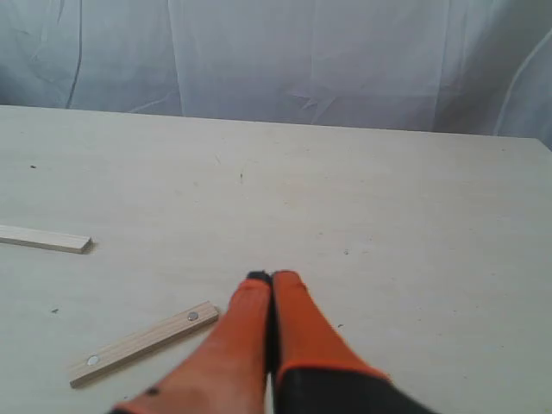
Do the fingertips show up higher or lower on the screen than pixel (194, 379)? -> The fingertips are higher in the image.
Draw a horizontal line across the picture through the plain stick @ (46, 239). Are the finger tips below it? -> Yes.
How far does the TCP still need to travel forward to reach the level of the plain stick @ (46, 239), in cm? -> 26.6 centimetres along the approach axis.
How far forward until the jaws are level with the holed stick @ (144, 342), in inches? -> 6.3 inches ahead.
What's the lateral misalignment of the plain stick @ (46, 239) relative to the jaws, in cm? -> Best guess: 21.3 centimetres left.
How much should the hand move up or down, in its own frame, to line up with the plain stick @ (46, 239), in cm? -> For the arm to point straight at the plain stick @ (46, 239), its up/down shift in gripper coordinates is 11.5 centimetres down.
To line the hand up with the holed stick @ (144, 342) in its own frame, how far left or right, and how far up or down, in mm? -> Move the gripper 95 millimetres left and 148 millimetres down.
